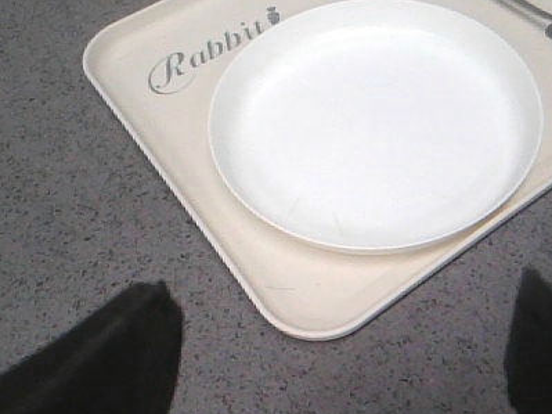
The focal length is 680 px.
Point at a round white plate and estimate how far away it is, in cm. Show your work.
Location: (375, 125)
Endpoints: (209, 125), (541, 125)
Apparent size = 541 − 209 = 332 px
Real size ≈ 18.2 cm
Distance = focal length × real size / apparent size = 680 × 18.2 / 332 = 37.3 cm
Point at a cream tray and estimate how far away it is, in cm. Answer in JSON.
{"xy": [157, 63], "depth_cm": 43.6}
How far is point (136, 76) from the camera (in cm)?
42.9
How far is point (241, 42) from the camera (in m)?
0.443
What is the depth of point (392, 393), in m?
0.302
